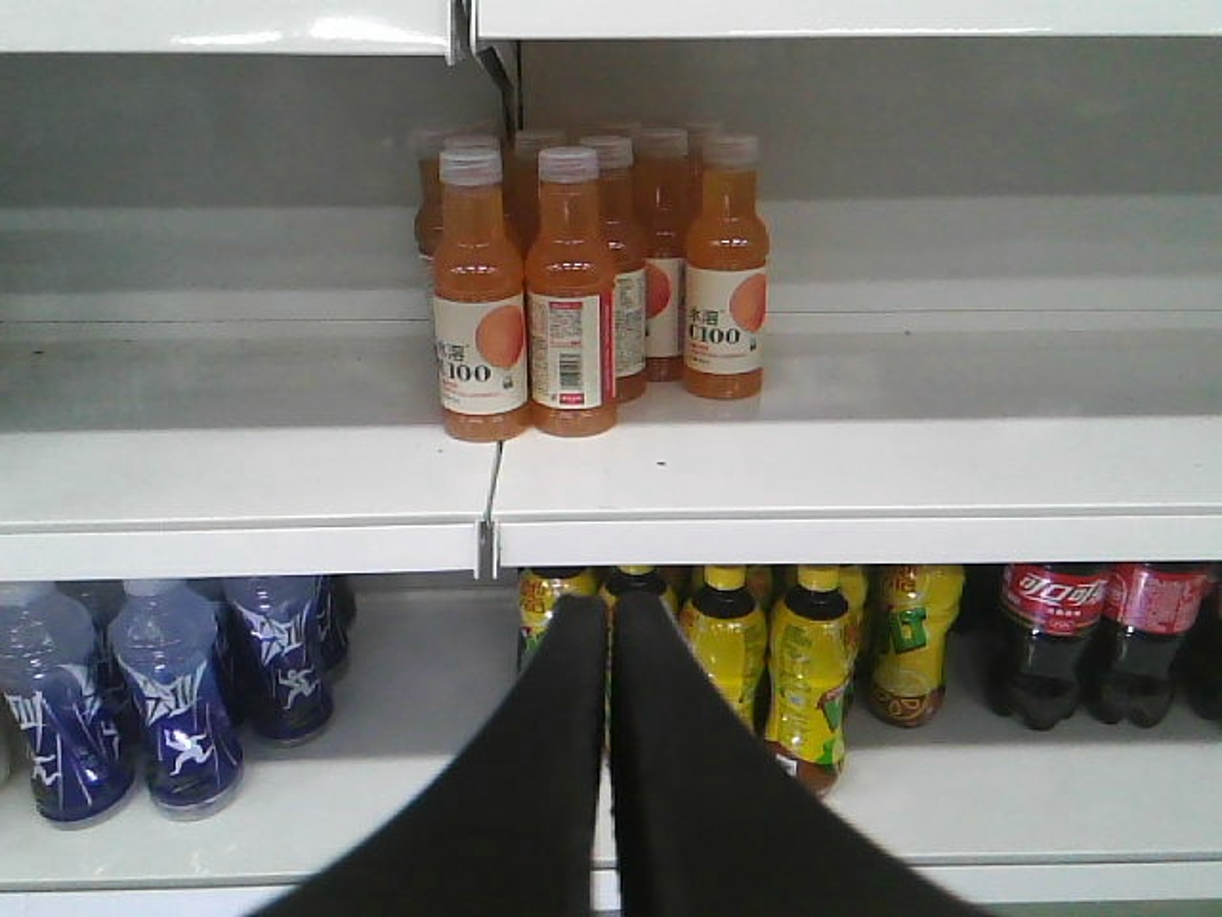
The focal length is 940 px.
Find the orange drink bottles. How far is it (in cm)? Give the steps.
Location: (573, 287)
Opposite edges: (570, 146), (570, 436)
Size in the image = 436 - 146 = 290 px
True size ≈ 19.9 cm
Distance from the camera = focal length · true size / size in the image = 940 · 19.9 / 290 = 64.5 cm
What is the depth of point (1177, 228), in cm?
85.2
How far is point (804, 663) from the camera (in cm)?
70.0
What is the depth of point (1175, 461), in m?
0.637
